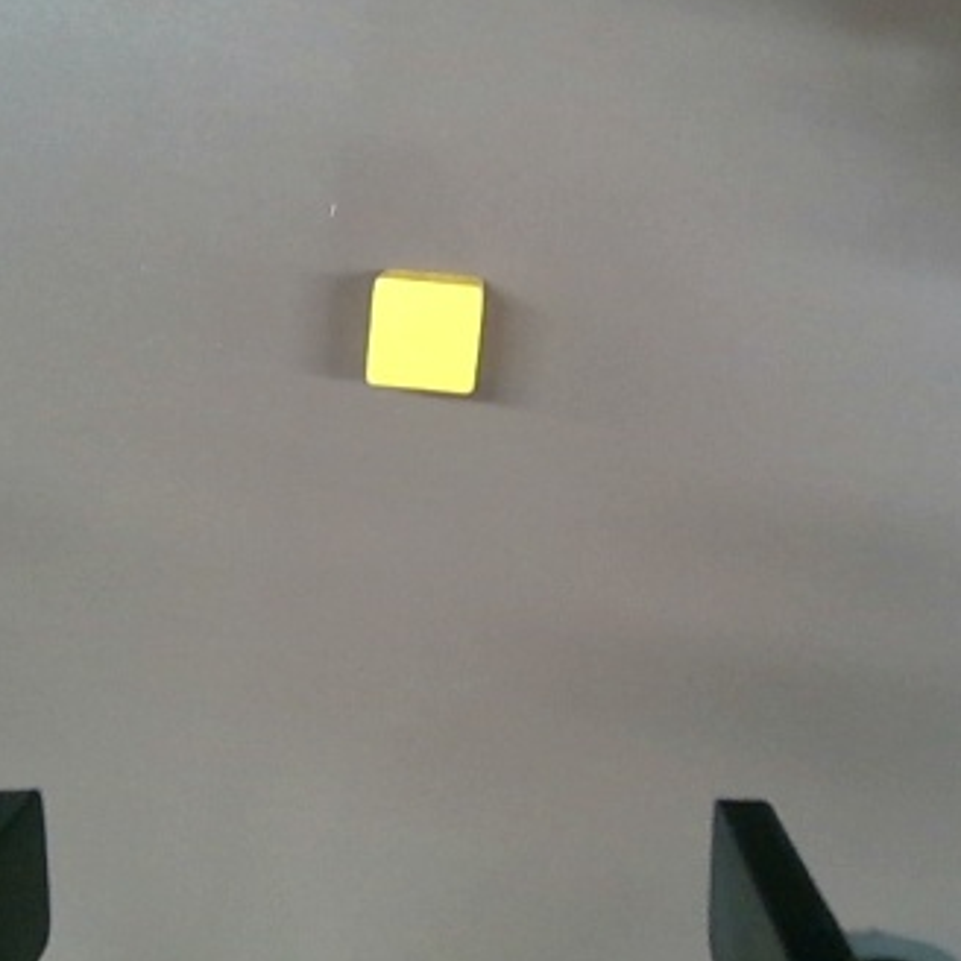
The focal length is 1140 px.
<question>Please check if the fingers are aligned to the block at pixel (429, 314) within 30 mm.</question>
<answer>no</answer>
